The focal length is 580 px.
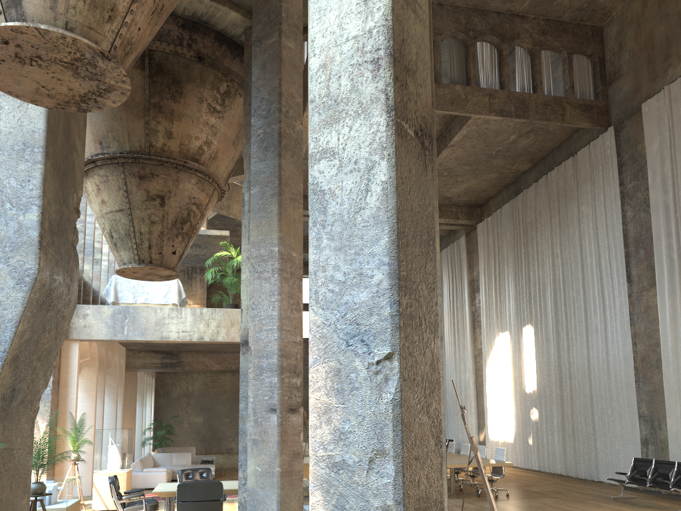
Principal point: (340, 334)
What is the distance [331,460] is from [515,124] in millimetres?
15713

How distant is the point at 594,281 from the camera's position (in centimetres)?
1483

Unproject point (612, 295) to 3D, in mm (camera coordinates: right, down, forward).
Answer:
(6574, -939, 14143)

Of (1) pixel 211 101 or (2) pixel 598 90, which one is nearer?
(1) pixel 211 101

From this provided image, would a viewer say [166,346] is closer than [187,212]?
No

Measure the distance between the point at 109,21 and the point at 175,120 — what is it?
13.7 feet

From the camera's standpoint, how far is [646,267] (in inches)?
523

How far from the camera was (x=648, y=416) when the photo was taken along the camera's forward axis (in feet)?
43.0

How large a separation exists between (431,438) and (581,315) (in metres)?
14.9

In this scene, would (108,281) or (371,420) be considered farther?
(108,281)

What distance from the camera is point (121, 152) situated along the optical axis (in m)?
7.04

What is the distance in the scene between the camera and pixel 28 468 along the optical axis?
18.3 ft

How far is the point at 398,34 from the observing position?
6.13 ft

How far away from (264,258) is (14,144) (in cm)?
228

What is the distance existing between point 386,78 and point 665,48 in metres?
14.1

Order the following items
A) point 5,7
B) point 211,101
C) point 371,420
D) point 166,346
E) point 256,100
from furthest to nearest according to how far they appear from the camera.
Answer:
1. point 166,346
2. point 211,101
3. point 256,100
4. point 5,7
5. point 371,420

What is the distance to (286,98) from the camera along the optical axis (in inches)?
189

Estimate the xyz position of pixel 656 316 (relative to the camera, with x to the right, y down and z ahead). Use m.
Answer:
(6.99, -0.40, 12.94)

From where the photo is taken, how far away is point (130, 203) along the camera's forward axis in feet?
23.7

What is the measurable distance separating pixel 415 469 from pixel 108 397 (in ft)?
53.0

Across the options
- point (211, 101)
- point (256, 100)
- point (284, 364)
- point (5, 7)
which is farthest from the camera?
point (211, 101)

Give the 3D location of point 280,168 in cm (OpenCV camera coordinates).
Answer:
(-48, -133, 468)

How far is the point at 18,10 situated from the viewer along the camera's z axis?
2.88 metres
